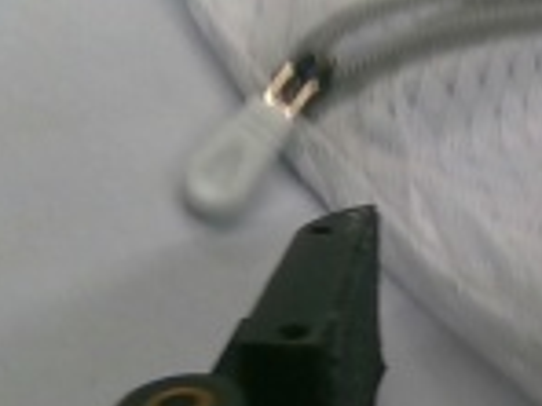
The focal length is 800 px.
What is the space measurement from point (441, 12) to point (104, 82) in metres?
0.061

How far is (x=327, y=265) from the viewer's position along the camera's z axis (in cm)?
8.8

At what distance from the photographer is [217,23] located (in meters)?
0.141

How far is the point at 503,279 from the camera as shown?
117 millimetres

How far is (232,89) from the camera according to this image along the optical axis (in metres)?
0.134

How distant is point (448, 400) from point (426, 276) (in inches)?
0.75

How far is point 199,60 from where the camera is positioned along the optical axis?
14.3 centimetres

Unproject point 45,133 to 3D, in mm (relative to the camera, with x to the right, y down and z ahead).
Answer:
(-33, -10, 135)

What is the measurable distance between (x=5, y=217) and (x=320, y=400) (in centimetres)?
7.1

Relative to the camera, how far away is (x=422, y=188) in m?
0.125

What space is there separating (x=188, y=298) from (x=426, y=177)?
1.62 inches

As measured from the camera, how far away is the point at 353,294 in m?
0.084

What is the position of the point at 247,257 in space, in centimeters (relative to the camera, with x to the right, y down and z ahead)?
(-0.3, 0.8, 11.5)

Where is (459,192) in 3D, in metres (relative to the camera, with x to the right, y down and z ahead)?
(0.031, -0.002, 0.127)

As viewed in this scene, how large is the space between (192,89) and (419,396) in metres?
0.060

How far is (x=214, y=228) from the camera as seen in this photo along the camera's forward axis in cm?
11.7

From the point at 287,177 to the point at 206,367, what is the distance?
3.1 centimetres

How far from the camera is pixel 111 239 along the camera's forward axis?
128 millimetres
